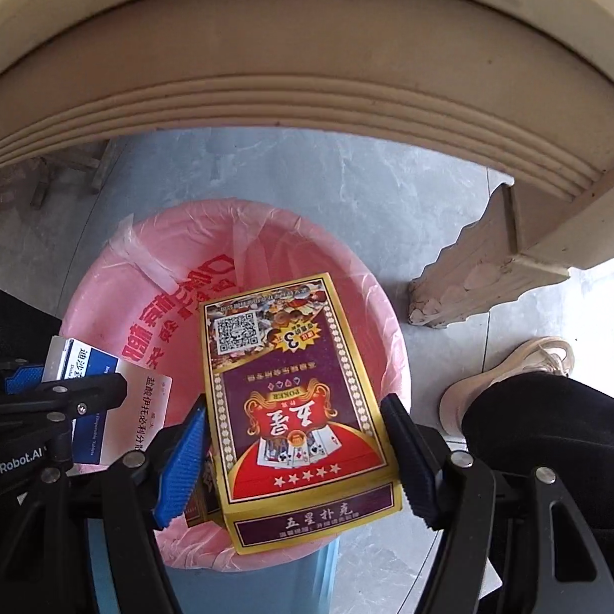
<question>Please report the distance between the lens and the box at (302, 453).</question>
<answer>94mm, roughly.</answer>
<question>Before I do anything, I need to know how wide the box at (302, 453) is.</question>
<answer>It measures about 58mm.</answer>
